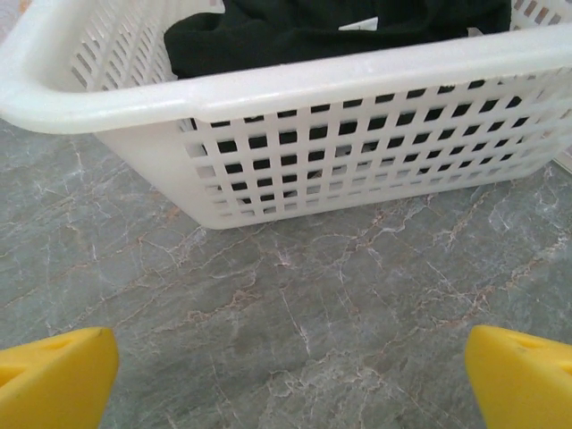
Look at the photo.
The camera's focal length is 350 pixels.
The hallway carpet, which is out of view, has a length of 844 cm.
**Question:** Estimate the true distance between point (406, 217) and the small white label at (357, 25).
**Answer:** 4.4 inches

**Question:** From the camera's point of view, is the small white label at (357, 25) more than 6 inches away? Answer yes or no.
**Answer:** yes

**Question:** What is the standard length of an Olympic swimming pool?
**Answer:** 50 metres

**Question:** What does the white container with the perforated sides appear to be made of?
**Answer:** White plastic

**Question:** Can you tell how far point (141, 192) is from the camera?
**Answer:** Roughly 8.6 inches.

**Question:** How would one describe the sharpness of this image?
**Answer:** Slightly soft and grainy

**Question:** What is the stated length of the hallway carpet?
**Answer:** 844 cm

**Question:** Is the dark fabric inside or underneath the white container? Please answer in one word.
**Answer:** Inside

